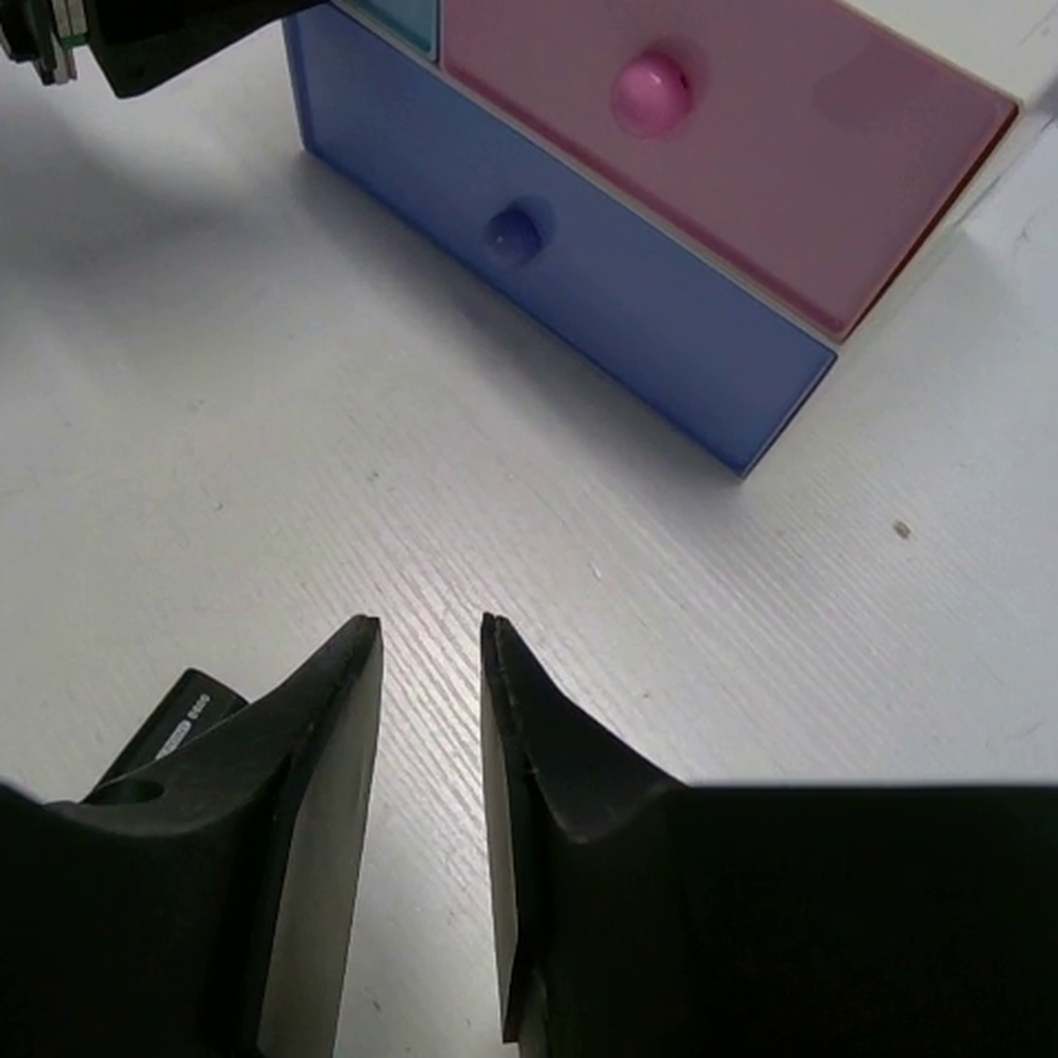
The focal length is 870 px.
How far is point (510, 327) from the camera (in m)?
0.330
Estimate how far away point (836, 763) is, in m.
0.269
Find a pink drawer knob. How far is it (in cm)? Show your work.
Pixel: (653, 100)
Opposite edges: (624, 69), (677, 122)
Span in pixels = sqrt((677 - 624)^2 + (122 - 69)^2) = 75 px
True span ≈ 1.8 cm
Distance = focal length * true span / span in pixels = 870 * 1.8 / 75 = 20.9 cm
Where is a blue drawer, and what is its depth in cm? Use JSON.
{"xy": [697, 347], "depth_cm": 27.6}
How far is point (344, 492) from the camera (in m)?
0.298
